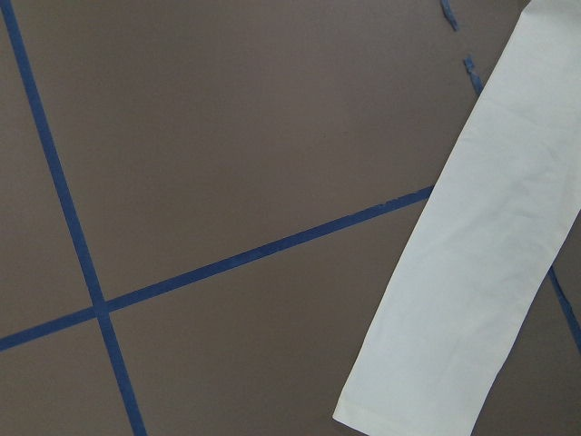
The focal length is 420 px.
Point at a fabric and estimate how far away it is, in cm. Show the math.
Location: (495, 222)
Edge pixels: (431, 196), (554, 257)
Apparent size = √((554 - 431)² + (257 - 196)²) = 137 px
Physical size ≈ 13.1 cm
Distance from the camera = focal length · physical size / apparent size = 420 · 13.1 / 137 = 40.2 cm
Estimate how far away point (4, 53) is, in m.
0.367
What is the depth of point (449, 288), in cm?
38.3
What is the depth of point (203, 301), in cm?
36.1
